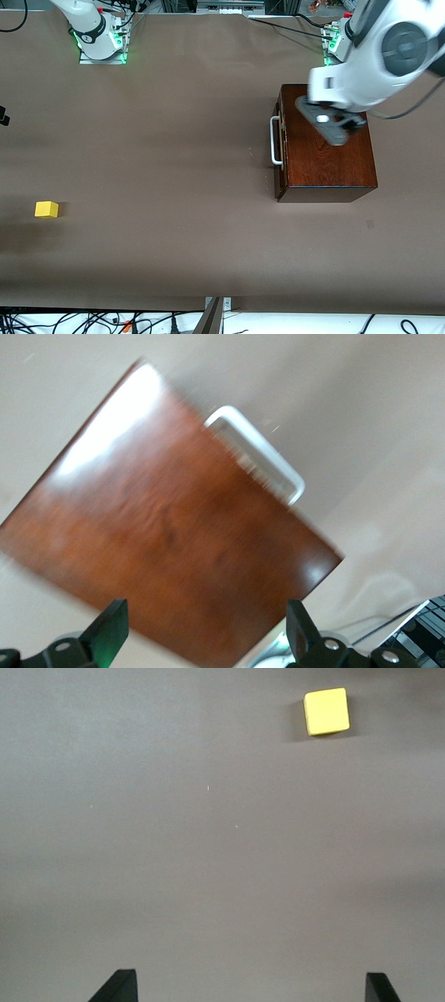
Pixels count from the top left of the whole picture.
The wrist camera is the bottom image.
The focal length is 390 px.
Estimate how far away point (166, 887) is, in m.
0.585
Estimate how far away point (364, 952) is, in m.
0.599
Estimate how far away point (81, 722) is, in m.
0.536
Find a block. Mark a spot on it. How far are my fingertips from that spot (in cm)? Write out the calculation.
Where the fingertips would meet: at (255, 982), depth ≈ 16.4 cm
Block: at (324, 711), depth ≈ 47.6 cm
Forward = object depth − fingertip depth = 47.6 − 16.4 = 31.2 cm
Right of the fingertips ≈ 6.5 cm
Down from the fingertips ≈ -21.7 cm
Total distance = √(forward² + right² + down²) = √(31.2² + 6.5² + (-21.7)²) = 38.6 cm
